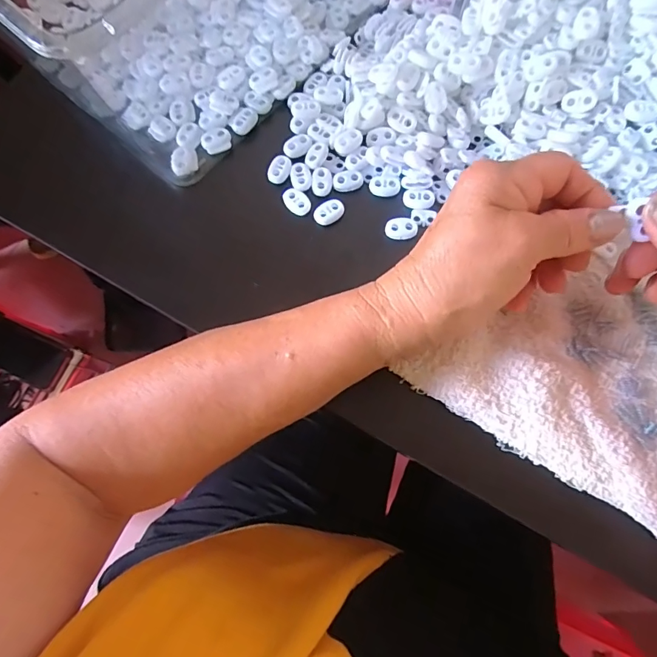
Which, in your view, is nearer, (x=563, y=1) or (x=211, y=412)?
(x=211, y=412)

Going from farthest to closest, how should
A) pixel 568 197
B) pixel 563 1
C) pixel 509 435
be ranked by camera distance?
pixel 563 1 → pixel 509 435 → pixel 568 197

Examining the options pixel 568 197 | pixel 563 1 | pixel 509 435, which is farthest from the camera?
pixel 563 1

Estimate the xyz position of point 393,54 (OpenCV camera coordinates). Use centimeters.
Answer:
(4.9, -20.7, 33.1)

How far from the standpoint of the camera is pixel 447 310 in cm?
21.1

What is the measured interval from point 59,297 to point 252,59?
974mm

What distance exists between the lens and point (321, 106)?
0.334m

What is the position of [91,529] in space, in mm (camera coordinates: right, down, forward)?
(-130, 111, 241)

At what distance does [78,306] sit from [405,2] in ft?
3.381

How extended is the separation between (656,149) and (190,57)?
1.170 ft

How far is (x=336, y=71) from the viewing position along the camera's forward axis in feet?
1.134

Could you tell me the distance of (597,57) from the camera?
0.315m

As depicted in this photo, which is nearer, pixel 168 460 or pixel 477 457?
pixel 168 460

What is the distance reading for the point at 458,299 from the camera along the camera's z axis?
20.9 cm

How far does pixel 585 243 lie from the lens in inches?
8.75

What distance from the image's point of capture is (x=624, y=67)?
31.7 cm

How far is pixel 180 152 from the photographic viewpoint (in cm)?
32.6

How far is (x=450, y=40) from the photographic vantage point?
0.320 meters

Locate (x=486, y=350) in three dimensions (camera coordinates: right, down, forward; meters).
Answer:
(0.098, 0.014, 0.271)

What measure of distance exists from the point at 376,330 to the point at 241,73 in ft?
0.820

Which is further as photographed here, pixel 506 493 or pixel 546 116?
pixel 546 116

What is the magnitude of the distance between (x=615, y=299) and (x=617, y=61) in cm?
17.8

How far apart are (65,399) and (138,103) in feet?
0.762
